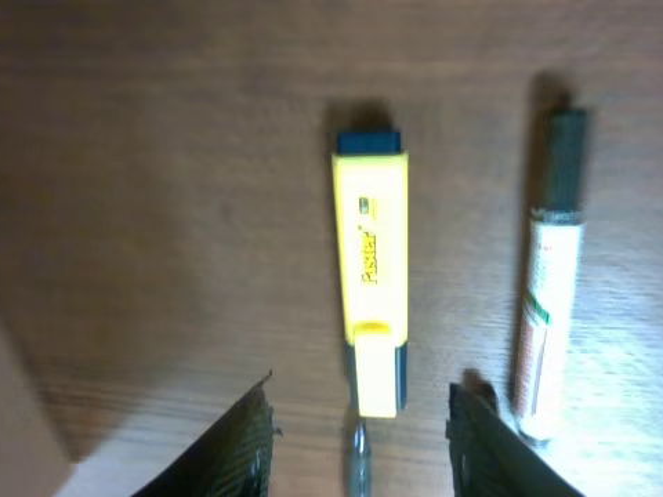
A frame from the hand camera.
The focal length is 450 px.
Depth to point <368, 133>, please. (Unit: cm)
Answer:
About 15.2 cm
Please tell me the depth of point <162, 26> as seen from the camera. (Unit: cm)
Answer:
About 15.9 cm
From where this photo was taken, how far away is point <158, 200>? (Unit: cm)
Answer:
About 18.5 cm
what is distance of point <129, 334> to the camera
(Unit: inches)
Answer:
About 8.4 in
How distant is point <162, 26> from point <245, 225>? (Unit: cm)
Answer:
About 7.6 cm
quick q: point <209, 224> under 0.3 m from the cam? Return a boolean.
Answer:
True
